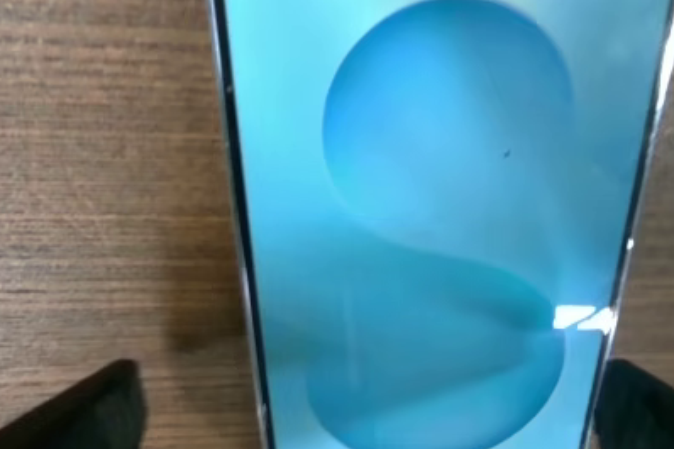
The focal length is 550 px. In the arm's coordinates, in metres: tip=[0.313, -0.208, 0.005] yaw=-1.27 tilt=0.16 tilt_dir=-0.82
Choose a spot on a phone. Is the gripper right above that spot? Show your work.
Phone: at (442, 177)
Going straight down, the gripper lands at: (368, 382)
Error right in the picture ≈ 0.012 m
Error up in the picture ≈ 0.038 m
Picture right, in the arm's axes = (cos(yaw), sin(yaw)) = (cos(-1.27), sin(-1.27)) = (0.296, -0.955)
Picture up, in the arm's axes = (-sin(yaw), cos(yaw)) = (0.955, 0.296)
Move = error right × picture right + error up × picture up = 0.012 × (0.296, -0.955) + 0.038 × (0.955, 0.296) = (0.040, 0.000) m
Goal = tip + move = (0.313, -0.208) + (0.040, 0.000) = (0.353, -0.208) m
Length of the move = √(0.040² + 0.000²) = 0.040 m
Lined up (within 0.02 m)? 0.040 ≥ 0.02, so no
